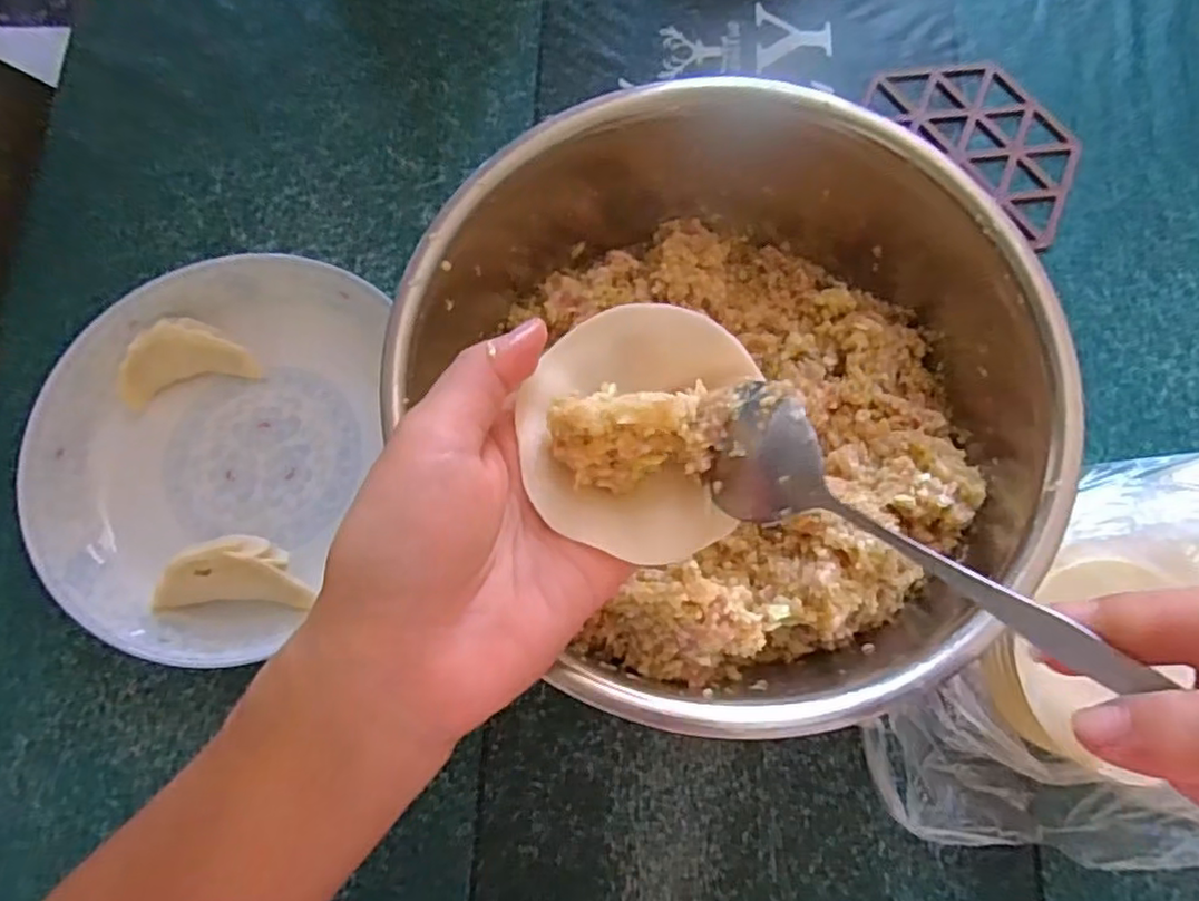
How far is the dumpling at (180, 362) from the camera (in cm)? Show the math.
Endpoints: (118, 390), (254, 357)
Real span: about 7.1 cm
Span in pixels = sqrt((254 - 118)^2 + (390 - 357)^2) = 140 px
Focal length: about 730 px
Distance = focal length * real span / span in pixels = 730 * 7.1 / 140 = 37.0 cm
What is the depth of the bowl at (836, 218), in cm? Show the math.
Endpoints: (381, 407), (1085, 407)
Real span: about 31.5 cm
Span in pixels = 1085 - 381 = 704 px
Distance = focal length * real span / span in pixels = 730 * 31.5 / 704 = 32.7 cm
